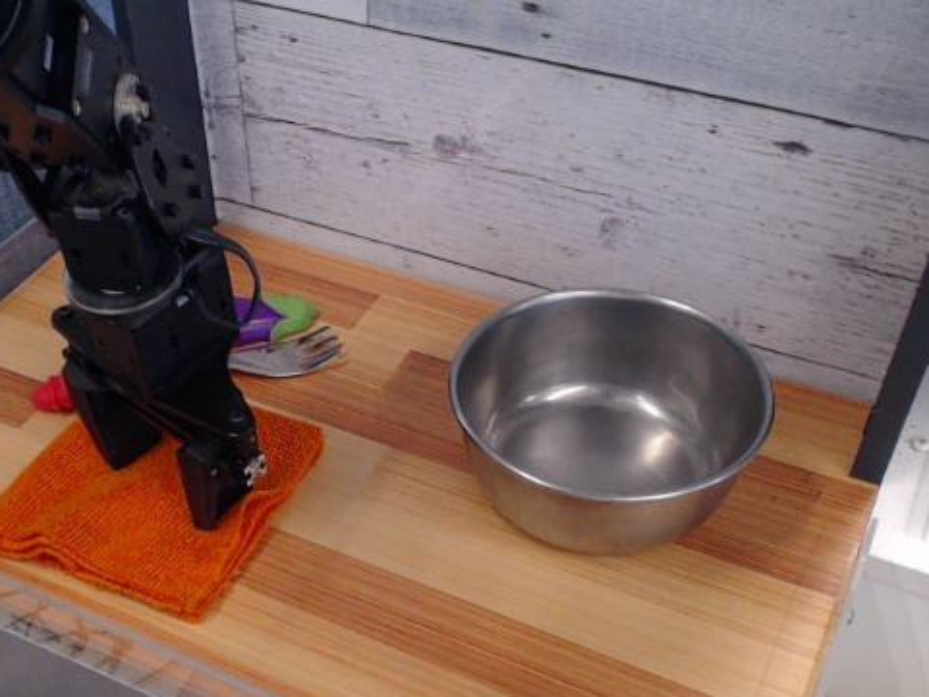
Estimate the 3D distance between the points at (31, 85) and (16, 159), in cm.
6.0
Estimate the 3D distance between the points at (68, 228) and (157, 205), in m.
0.031
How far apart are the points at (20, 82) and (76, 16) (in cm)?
3.0
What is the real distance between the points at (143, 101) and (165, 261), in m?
0.065
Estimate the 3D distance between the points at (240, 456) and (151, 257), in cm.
7.9
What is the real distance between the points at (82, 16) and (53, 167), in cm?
7.7
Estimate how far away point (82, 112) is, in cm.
31.9
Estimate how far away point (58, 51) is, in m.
0.315
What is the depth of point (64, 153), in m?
0.342
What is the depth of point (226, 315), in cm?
43.2
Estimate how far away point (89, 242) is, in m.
0.375
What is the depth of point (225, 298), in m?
0.426
